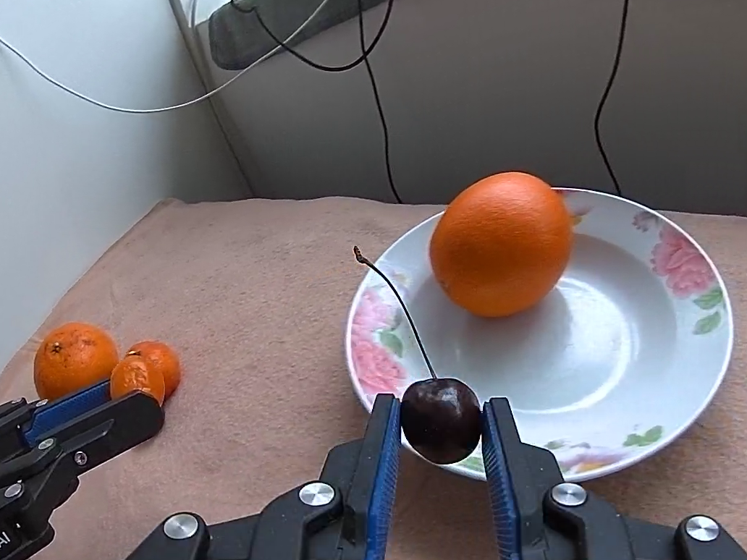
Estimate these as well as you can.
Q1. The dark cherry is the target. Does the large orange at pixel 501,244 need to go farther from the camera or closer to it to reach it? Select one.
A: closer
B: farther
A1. A

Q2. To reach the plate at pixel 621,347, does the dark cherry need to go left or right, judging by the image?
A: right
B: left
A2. A

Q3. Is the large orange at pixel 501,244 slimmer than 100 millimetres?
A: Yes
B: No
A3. A

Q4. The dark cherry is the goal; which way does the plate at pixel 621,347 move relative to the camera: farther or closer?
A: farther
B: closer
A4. B

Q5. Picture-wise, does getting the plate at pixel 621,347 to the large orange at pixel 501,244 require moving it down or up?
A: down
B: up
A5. B

